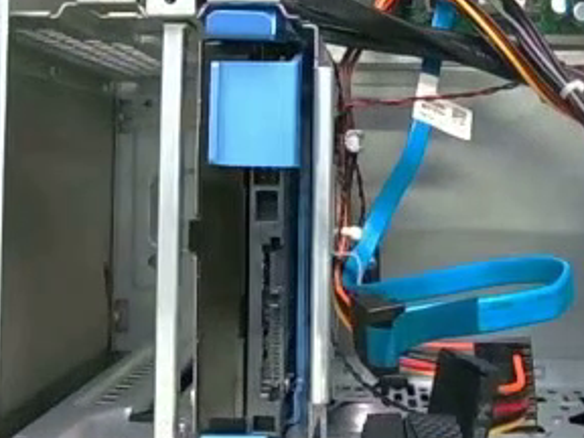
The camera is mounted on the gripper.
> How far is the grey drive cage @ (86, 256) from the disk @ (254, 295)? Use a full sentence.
The segment joining the grey drive cage @ (86, 256) and the disk @ (254, 295) has a length of 13.7cm.
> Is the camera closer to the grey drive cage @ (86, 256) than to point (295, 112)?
no
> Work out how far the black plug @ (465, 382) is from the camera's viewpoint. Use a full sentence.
The estimated depth of the black plug @ (465, 382) from the camera is 17.6cm.
